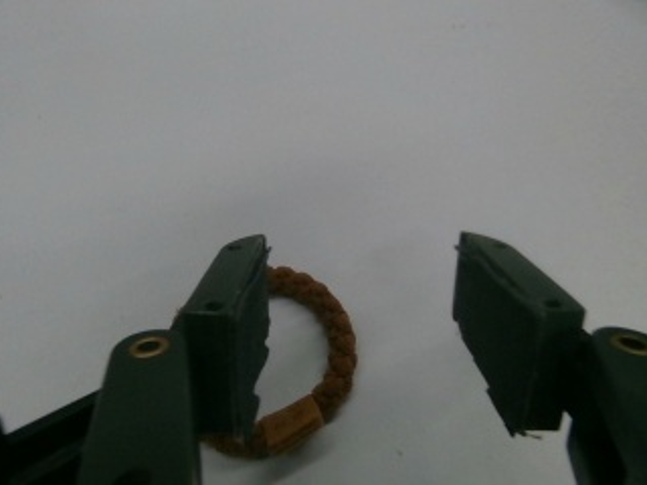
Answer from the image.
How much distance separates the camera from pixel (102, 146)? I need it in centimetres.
Roughly 16.6 cm.
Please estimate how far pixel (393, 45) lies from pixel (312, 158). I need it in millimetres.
Straight line: 93 mm.
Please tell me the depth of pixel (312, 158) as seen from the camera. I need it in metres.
Maybe 0.169 m.
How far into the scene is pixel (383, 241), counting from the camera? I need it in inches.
The camera is 5.8 in from pixel (383, 241).
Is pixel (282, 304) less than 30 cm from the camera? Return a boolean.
True
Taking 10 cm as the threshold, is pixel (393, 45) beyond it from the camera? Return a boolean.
True
